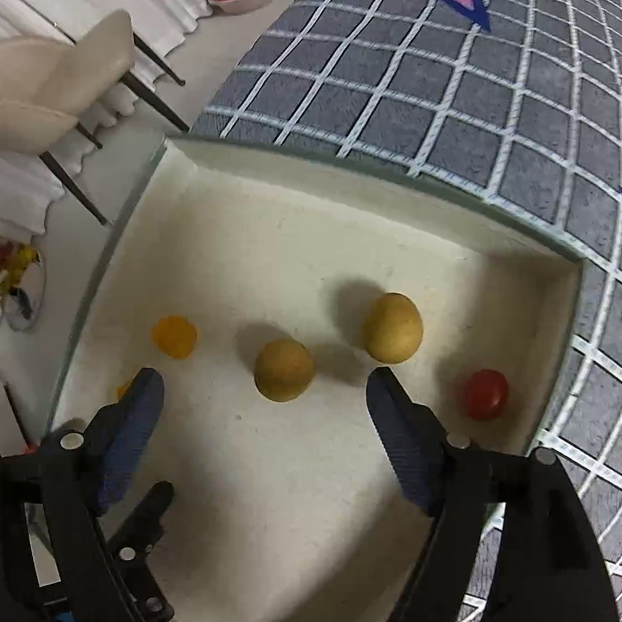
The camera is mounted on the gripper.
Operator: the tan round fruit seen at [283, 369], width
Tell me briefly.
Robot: Maybe 0.026 m.
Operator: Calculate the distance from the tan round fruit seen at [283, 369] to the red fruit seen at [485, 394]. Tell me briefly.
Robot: 0.079 m or so.
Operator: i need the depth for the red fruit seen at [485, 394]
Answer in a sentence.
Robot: That's 0.100 m.
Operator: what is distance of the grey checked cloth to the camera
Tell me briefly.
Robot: 0.141 m.
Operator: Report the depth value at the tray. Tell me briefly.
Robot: Around 0.115 m.
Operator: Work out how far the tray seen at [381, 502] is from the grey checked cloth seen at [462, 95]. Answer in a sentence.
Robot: My estimate is 0.211 m.
